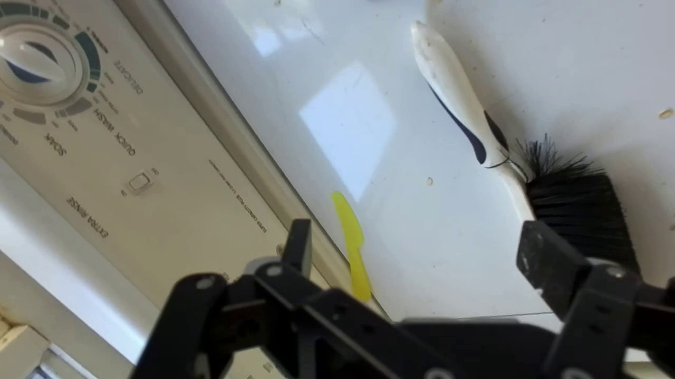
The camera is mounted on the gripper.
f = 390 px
width of the smooth plastic handle at column 439, row 65 in scene = 2.4 centimetres
approx. length of the smooth plastic handle at column 439, row 65 = 12.3 centimetres
depth reading for the smooth plastic handle at column 439, row 65 = 27.1 centimetres
depth to the yellow plastic knife at column 352, row 232 = 43.7 centimetres
